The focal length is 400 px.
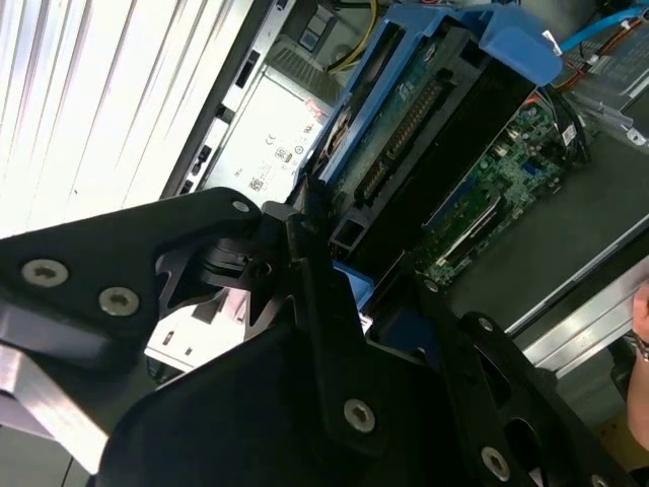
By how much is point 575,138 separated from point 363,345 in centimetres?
38.9

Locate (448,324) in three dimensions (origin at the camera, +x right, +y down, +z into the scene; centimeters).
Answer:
(3.2, 2.1, 10.3)

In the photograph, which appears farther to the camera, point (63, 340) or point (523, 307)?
point (523, 307)

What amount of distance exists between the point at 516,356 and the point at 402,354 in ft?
0.129

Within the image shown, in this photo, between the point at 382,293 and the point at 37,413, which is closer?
the point at 37,413

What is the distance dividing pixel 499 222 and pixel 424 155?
417mm

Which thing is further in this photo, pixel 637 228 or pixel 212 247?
pixel 637 228

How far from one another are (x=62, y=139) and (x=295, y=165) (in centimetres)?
34.4

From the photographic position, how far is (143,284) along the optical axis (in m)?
0.073

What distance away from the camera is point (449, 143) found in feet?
0.365

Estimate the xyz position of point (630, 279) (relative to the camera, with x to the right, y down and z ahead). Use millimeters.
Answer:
(427, 53, 551)

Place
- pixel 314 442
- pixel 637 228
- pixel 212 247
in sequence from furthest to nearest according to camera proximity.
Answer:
pixel 637 228
pixel 212 247
pixel 314 442

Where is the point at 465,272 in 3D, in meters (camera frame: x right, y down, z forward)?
(0.187, 0.040, 0.525)

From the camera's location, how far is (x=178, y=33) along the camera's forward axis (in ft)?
1.372

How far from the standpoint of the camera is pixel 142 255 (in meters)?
0.078

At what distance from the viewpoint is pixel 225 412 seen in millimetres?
62

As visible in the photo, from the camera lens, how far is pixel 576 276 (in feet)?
1.144

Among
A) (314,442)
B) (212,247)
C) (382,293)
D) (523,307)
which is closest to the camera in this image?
(314,442)

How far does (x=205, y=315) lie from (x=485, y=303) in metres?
0.371

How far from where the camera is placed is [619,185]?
370 mm

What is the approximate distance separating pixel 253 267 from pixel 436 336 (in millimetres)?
51

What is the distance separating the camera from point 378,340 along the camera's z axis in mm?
121

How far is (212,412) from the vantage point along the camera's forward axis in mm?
61
